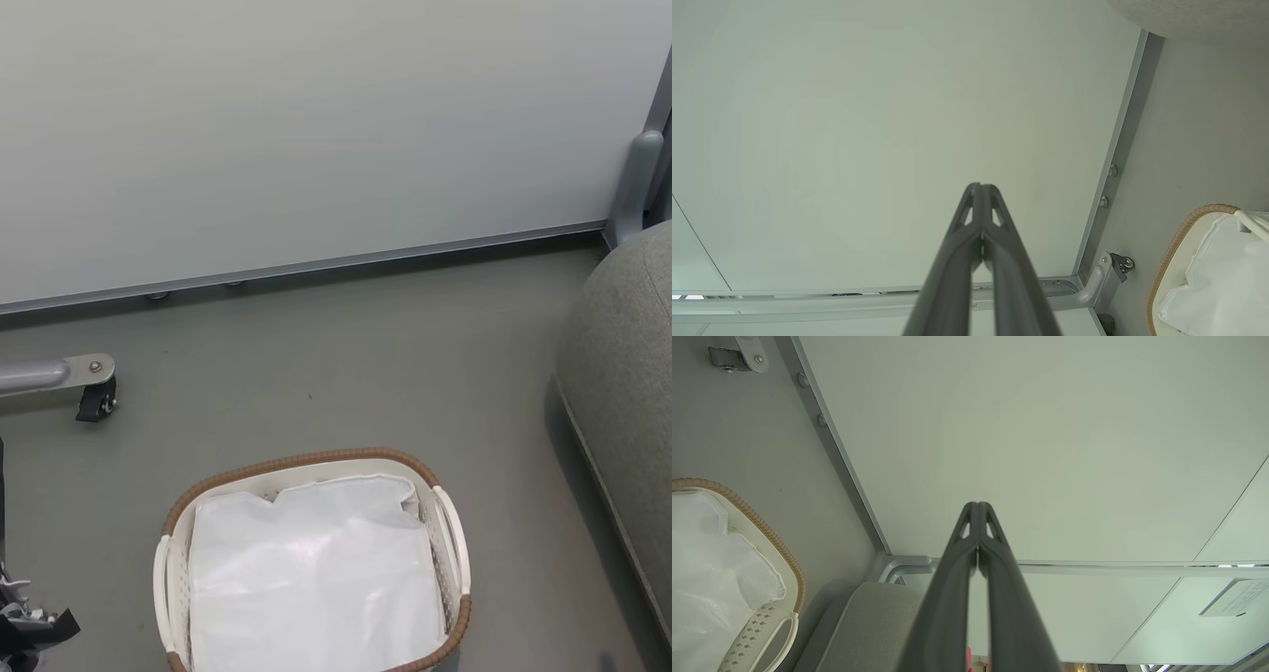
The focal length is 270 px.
Q1. Given the spot at pixel x=1216, y=14 and the spot at pixel x=873, y=187, return the one farther from the camera.
A1. The spot at pixel x=873, y=187.

Q2. Please give distance of the basket at x=1175, y=246 from the spot at pixel x=785, y=112. In inches, please.
A2. Approx. 30.9in.

Q3. the basket at x=1175, y=246 further than 7in from cam
Return a boolean.
A3. True

Q4. Checking: how far is the spot at pixel x=1150, y=77 from my camera right now? In inches, please.
A4. Approx. 24.8in.

Q5. From the camera, how far is the spot at pixel x=854, y=283? In inches, please.
A5. Approx. 33.7in.

Q6. Depth of the spot at pixel x=1178, y=2 from the viewer? In inches, please.
A6. Approx. 8.1in.

